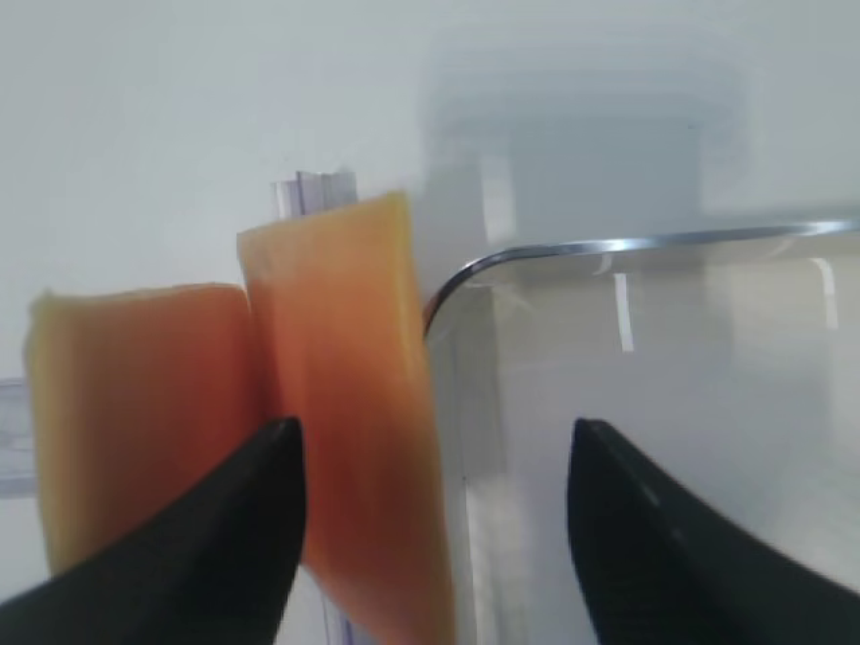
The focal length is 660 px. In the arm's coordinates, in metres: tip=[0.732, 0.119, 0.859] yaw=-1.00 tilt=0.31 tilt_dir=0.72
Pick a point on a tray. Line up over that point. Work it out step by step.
Tray: at (712, 343)
Spot straight below the gripper: (436, 445)
Error right in the picture ≈ 0.076 m
Error up in the picture ≈ 0.009 m
Picture right, in the arm's axes = (cos(yaw), sin(yaw)) = (cos(-1.00), sin(-1.00)) = (0.540, -0.841)
Picture up, in the arm's axes = (-sin(yaw), cos(yaw)) = (0.841, 0.540)
Move = error right × picture right + error up × picture up = 0.076 × (0.540, -0.841) + 0.009 × (0.841, 0.540) = (0.049, -0.059) m
Target = tip + move = (0.732, 0.119) + (0.049, -0.059) = (0.781, 0.060) m
Length of the move = √(0.049² + (-0.059)²) = 0.077 m
Lined up to begin with (within 0.02 m)? 0.077 ≥ 0.02, so no
